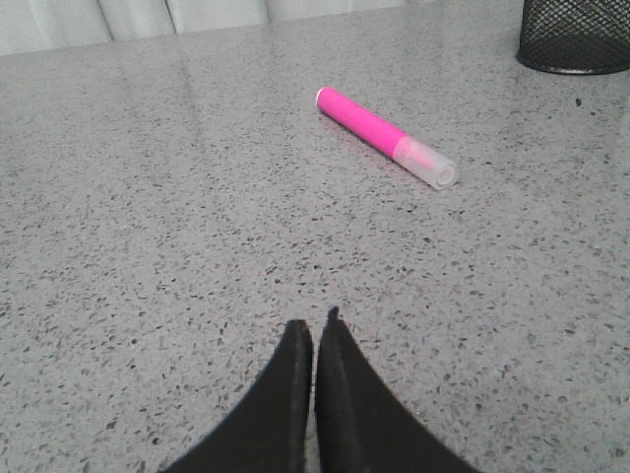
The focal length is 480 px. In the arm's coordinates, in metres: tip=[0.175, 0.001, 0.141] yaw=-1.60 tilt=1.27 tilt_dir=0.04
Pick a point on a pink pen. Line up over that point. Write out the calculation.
Pink pen: pixel (384, 134)
Going straight down, the gripper lands at: (337, 442)
Error right in the image ~ 0.032 m
Error up in the image ~ 0.169 m
Image right, in the arm's axes = (cos(yaw), sin(yaw)) = (cos(-1.60), sin(-1.60)) = (-0.029, -1.000)
Image up, in the arm's axes = (-sin(yaw), cos(yaw)) = (1.000, -0.029)
Move = error right * image right + error up * image up = 0.032 * (-0.029, -1.000) + 0.169 * (1.000, -0.029) = (0.168, -0.037) m
Goal = tip + move = (0.175, 0.001) + (0.168, -0.037) = (0.343, -0.036) m
Length of the move = sqrt(0.168**2 + (-0.037)**2) = 0.172 m
Lined up before moving (within 0.02 m)? 0.172 >= 0.02, so no
